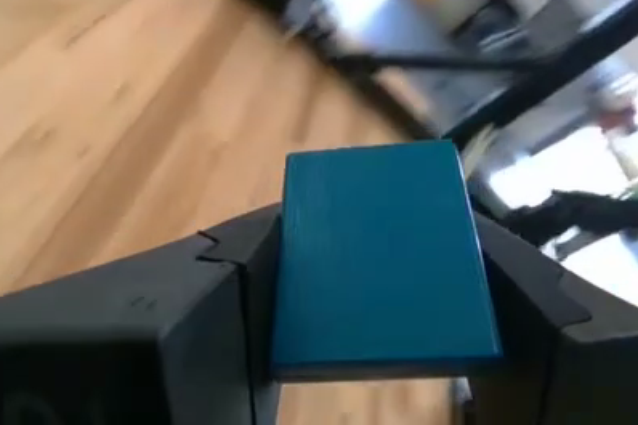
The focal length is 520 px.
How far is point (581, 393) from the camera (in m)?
0.06
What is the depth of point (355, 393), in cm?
43.2
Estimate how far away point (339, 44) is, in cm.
77.8
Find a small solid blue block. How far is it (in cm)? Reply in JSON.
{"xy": [383, 303], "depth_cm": 8.0}
